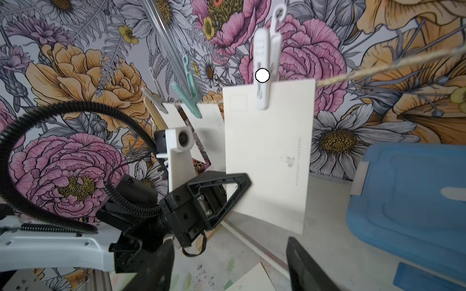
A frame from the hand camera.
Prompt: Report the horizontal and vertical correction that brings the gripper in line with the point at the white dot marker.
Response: Right 1.1 inches, up 3.2 inches

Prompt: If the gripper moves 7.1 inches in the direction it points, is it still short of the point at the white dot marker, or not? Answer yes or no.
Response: No

